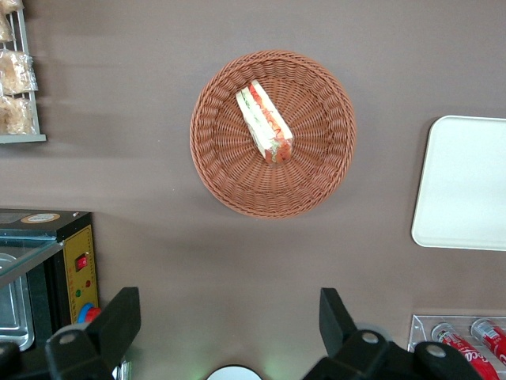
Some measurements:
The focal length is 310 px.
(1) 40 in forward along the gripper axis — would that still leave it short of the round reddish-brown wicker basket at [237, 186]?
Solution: No.
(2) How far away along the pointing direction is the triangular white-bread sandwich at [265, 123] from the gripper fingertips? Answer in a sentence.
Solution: To be level with the triangular white-bread sandwich at [265, 123], the gripper must still advance 34.4 cm.
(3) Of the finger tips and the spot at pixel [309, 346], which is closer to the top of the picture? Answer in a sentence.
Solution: The finger tips are nearer the top of the picture than the spot at pixel [309, 346].
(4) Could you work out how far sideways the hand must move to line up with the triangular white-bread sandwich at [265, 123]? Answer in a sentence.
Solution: The lateral shift required before the jaws line up with the triangular white-bread sandwich at [265, 123] is 3.0 cm to the right.
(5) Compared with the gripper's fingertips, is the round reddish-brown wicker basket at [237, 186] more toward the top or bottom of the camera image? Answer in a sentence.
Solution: The round reddish-brown wicker basket at [237, 186] is closer to the top edge than the gripper's fingertips.
